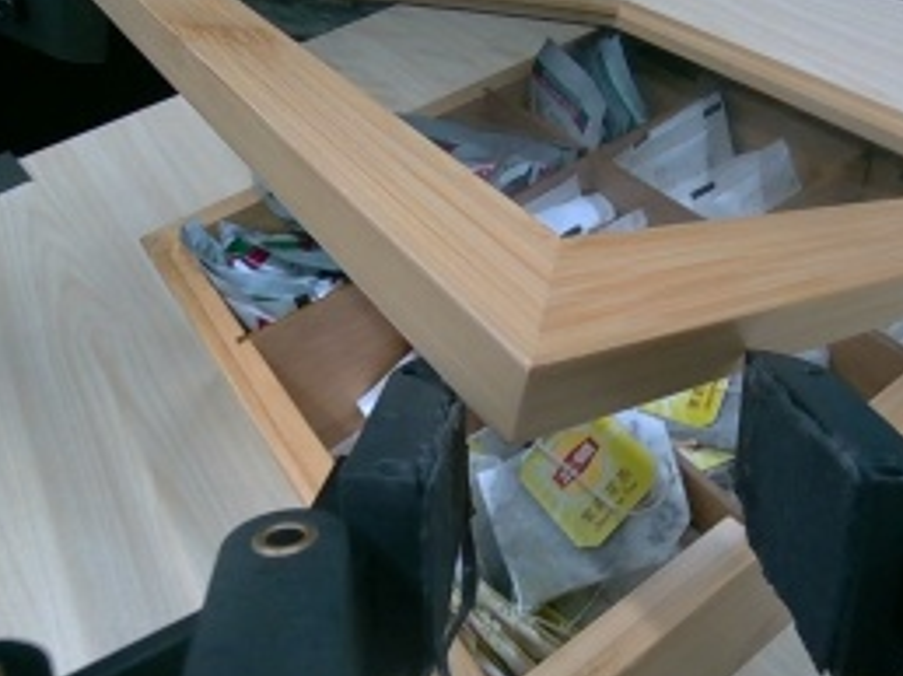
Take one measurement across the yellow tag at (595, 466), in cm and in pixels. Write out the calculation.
Actual size ≈ 2.7 cm
Endpoints: (551, 510), (628, 434)
Apparent size = √((628 - 551)² + (510 - 434)²) = 108 px
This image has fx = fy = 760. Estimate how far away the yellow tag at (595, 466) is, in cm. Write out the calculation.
Depth = focal length · actual size / apparent size = 760 · 2.7 / 108 = 19.0 cm
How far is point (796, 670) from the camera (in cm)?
22.3
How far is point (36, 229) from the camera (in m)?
0.425
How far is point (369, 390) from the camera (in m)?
0.276
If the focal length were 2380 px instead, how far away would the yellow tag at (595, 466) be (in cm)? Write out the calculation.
Depth = focal length · actual size / apparent size = 2380 · 2.7 / 108 = 59.5 cm
